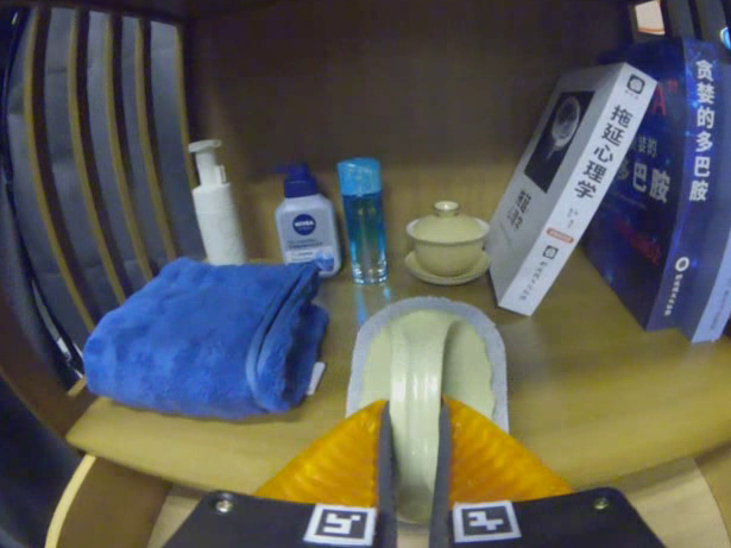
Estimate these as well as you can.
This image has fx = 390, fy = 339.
How long would a straight line from the blue-capped bottle seen at <307, 221> to the white pump bottle seen at <218, 206> be?
(A) 0.068 m
(B) 0.095 m
Answer: B
Do you think the saucer seen at <436, 279> or the wooden countertop seen at <623, 394> is closer to the camera?
(A) the saucer
(B) the wooden countertop
Answer: B
Depth to the white pump bottle seen at <218, 206>, please.
(A) 0.648 m
(B) 0.215 m
(C) 0.124 m
(D) 0.374 m
Answer: D
From this vantage point, how far off is the folded blue towel seen at <203, 340>?
(A) 0.936 m
(B) 0.230 m
(C) 0.464 m
(D) 1.888 m
Answer: B
I'd like the distance from the camera to point <222, 304>.
(A) 0.139 m
(B) 0.266 m
Answer: B
